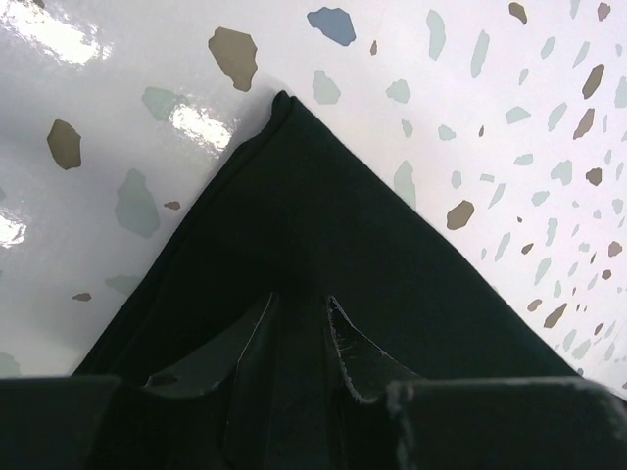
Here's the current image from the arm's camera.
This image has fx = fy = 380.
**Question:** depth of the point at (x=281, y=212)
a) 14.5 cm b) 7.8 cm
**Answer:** a)

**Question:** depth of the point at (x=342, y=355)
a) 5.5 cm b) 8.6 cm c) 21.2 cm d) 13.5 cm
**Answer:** b)

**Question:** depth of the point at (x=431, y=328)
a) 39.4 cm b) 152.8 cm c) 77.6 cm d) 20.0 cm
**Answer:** d)

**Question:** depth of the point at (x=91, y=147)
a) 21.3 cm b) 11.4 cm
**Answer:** b)

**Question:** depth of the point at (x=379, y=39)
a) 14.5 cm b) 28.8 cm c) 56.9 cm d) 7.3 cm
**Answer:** a)

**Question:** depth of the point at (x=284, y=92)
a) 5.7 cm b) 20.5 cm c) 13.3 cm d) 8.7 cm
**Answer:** c)

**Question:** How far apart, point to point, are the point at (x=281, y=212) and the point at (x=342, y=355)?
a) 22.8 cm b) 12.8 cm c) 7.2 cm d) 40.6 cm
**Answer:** c)

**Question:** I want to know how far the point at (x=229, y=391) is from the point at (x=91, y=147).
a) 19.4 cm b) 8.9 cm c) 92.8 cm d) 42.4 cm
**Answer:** b)

